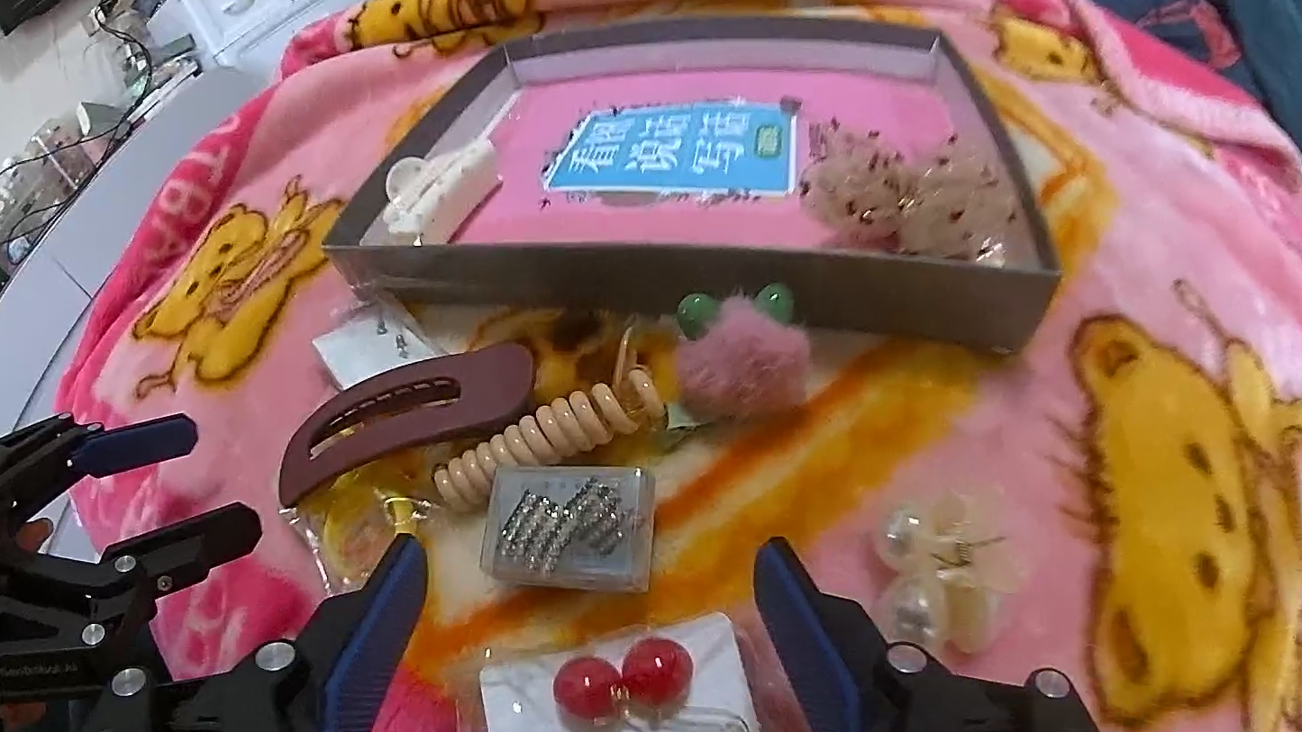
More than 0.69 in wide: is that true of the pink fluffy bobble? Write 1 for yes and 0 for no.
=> 1
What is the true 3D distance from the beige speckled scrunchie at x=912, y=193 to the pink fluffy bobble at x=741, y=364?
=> 4.1 in
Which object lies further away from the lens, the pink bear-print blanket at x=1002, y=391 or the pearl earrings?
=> The pink bear-print blanket
